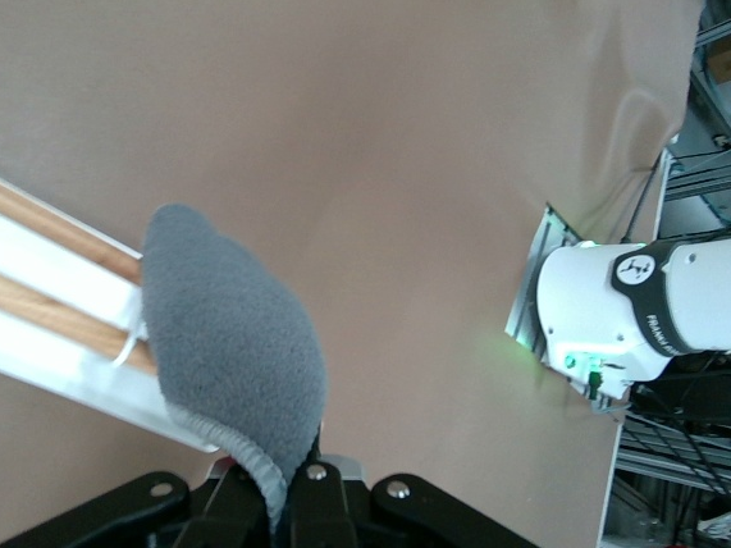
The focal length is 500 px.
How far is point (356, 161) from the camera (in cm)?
48.9
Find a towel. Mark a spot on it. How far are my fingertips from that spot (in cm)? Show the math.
Where the fingertips would meet: pixel (294, 433), depth ≈ 16.4 cm
Towel: pixel (233, 345), depth ≈ 14.4 cm
Ahead = object depth − fingertip depth = 14.4 − 16.4 = -2.0 cm
Right of the fingertips ≈ -1.6 cm
Down from the fingertips ≈ -3.4 cm
Straight-line distance = √(ahead² + right² + down²) = √((-2.0)² + (-1.6)² + (-3.4)²) = 4.3 cm
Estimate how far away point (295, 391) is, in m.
0.141
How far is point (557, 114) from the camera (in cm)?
69.4
